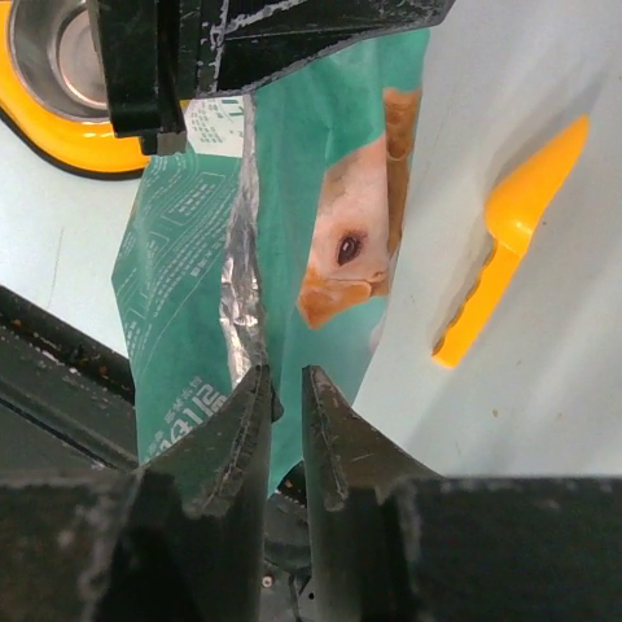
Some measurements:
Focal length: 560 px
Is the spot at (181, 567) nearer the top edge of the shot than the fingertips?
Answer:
No.
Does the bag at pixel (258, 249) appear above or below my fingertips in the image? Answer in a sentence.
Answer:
In the image, the bag at pixel (258, 249) is above the fingertips.
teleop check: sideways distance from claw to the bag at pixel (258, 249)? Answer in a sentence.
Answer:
To line the gripper up with the bag, it needs to move 0.8 cm left.
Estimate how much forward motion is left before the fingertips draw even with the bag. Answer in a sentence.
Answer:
For the fingertips to be even with the bag, the arm must advance 3.3 cm.
